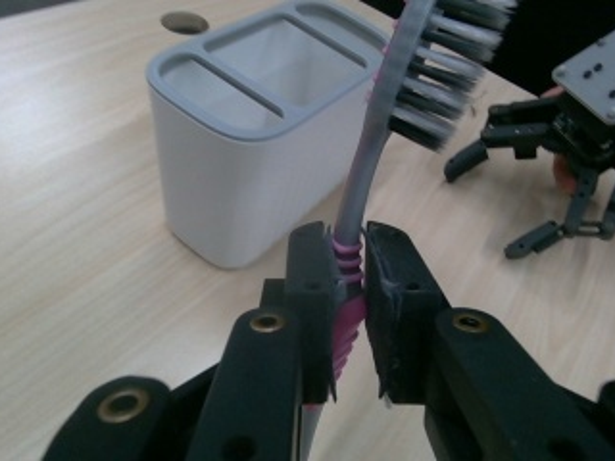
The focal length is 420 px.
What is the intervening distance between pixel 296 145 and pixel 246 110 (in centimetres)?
5.1

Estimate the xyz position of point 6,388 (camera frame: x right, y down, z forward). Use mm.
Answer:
(-144, 76, 198)

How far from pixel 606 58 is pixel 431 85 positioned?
258 millimetres

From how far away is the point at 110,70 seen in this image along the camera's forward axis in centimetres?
36.3

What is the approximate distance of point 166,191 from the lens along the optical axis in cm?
23.8

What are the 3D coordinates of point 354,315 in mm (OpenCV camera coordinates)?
(11, 20, 100)

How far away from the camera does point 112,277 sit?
0.244 meters

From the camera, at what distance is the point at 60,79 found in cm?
34.1

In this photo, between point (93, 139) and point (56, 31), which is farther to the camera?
point (56, 31)

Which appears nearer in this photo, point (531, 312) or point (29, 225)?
point (29, 225)

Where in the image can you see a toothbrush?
(366, 181)

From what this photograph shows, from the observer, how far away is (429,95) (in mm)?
83

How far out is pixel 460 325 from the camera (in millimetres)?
71

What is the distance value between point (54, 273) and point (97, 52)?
23.4cm

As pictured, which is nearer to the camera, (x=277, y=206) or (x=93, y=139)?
(x=277, y=206)

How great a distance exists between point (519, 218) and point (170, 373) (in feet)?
0.998

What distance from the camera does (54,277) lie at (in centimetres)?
23.7

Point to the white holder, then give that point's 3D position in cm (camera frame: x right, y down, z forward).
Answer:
(233, 145), at (-3.2, -3.7, 17.8)

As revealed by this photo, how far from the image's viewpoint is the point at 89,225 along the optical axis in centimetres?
26.3
